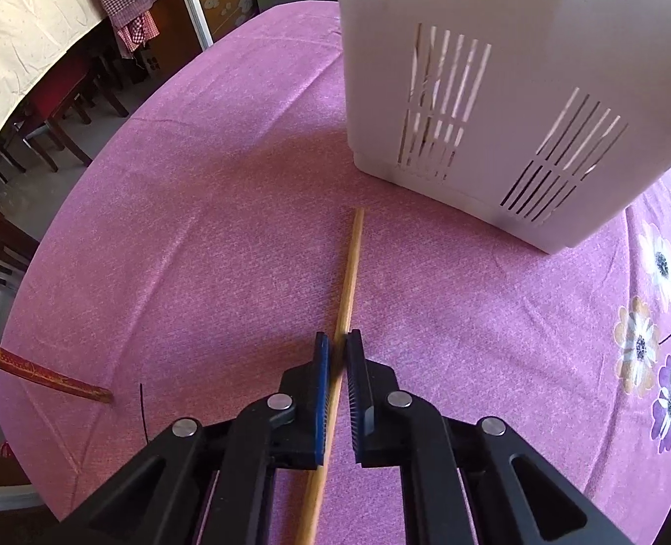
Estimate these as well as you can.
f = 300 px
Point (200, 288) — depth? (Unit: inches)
5.6 in from the camera.
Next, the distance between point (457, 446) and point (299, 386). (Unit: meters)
It's about 0.051 m.
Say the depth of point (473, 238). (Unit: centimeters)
That's 14.5 cm.
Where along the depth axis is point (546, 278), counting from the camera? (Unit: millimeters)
About 135 mm from the camera.
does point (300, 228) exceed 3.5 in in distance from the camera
yes
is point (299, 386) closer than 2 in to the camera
no
